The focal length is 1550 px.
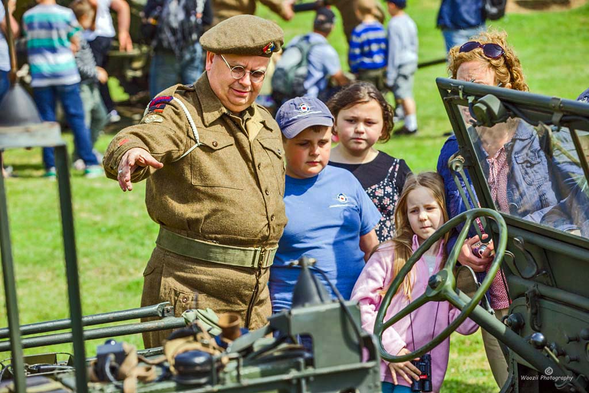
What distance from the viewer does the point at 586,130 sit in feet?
16.6

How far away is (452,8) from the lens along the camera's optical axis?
19.9 metres

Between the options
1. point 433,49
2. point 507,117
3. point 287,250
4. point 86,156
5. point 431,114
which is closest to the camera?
point 507,117

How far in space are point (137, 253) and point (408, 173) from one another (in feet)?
20.1

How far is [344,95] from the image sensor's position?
8181 mm

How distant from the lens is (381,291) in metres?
6.86

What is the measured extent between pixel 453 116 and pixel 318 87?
1207 cm

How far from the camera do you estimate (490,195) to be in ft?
20.5

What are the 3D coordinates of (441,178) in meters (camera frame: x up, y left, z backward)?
(0.08, -0.70, -7.34)

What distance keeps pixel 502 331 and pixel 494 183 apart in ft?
2.58

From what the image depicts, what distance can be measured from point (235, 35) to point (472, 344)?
4429 mm

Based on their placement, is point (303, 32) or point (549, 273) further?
point (303, 32)

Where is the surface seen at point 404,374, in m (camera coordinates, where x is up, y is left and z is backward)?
(-0.77, -0.48, -6.72)

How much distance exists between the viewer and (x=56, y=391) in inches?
182

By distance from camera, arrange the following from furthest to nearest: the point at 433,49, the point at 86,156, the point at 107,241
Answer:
the point at 433,49 > the point at 86,156 > the point at 107,241

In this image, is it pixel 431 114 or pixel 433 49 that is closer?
pixel 431 114

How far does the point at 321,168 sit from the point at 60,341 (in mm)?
1819

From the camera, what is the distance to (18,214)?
15633 mm

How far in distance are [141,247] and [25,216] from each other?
2.23 meters

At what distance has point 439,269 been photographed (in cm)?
695

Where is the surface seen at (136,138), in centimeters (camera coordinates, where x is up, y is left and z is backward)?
(21, 58, -567)

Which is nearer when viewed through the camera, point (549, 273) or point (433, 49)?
point (549, 273)

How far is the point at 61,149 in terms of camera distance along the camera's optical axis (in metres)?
3.92
